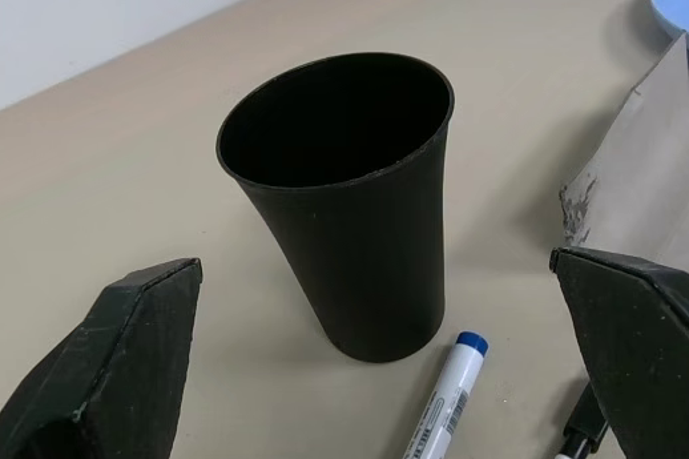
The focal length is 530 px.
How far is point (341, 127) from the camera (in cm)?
20.4
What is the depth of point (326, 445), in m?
0.206
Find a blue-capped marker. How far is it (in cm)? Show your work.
Location: (432, 437)
Endpoints: (423, 415), (453, 429)
Size in the image = √((453 − 423)² + (429 − 415)²) = 33 px
Physical size ≈ 1.1 cm
Distance from the camera = focal length × physical size / size in the image = 530 × 1.1 / 33 = 17.7 cm
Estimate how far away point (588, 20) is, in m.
0.377
